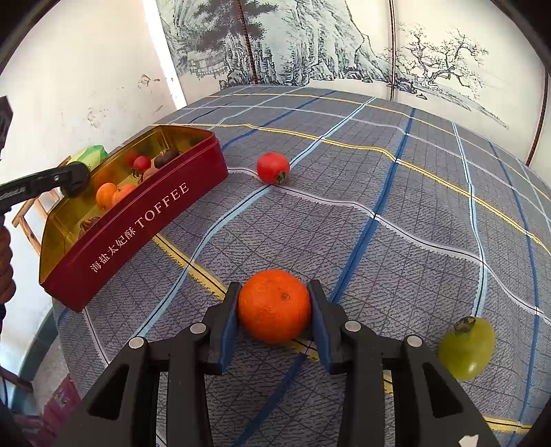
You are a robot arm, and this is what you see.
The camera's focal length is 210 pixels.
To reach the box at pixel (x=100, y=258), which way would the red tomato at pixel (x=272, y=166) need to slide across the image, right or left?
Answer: Left
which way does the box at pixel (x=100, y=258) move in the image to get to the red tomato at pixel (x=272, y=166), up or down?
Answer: Up
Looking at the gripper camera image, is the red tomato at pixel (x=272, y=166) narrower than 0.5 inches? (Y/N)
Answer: N
